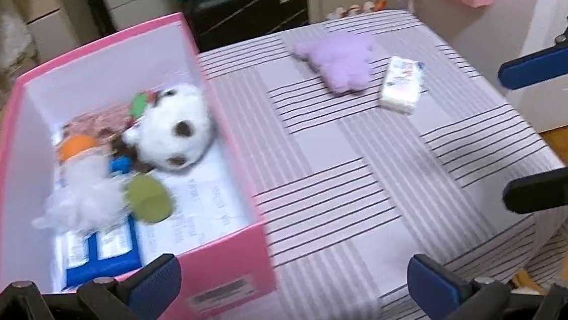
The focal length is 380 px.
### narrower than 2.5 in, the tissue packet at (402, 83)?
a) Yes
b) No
a)

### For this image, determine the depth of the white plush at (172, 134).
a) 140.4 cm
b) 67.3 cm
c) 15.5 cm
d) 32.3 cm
d)

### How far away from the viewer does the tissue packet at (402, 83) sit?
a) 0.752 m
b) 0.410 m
b)

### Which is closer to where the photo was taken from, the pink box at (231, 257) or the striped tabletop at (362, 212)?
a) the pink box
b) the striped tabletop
a)

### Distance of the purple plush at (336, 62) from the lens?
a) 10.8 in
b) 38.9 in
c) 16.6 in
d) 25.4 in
c)

